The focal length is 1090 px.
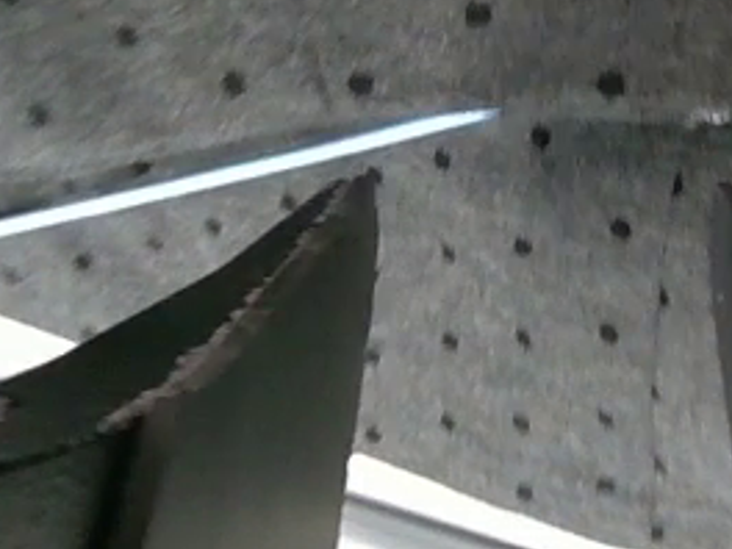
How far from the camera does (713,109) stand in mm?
162

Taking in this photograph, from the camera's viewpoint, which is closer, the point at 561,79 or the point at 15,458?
the point at 15,458

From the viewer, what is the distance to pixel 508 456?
0.239 meters

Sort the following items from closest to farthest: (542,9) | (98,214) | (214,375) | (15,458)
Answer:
(15,458), (214,375), (542,9), (98,214)

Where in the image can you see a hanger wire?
(195,178)

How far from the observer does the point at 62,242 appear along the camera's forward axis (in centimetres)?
25.6

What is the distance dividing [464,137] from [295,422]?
0.298 ft

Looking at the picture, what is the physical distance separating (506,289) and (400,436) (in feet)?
0.188

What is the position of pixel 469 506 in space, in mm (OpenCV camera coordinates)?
(24, 53, 263)

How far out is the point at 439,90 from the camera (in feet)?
0.609

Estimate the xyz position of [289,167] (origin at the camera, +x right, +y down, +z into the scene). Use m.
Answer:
(-0.014, -0.020, 0.214)

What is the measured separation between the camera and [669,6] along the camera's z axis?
0.512 ft

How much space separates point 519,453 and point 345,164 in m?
0.074

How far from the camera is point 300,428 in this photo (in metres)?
0.114

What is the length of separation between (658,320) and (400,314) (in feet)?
0.179

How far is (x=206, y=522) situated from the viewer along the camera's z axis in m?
0.089

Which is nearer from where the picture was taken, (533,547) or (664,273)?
(664,273)

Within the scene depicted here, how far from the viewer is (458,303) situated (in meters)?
0.219
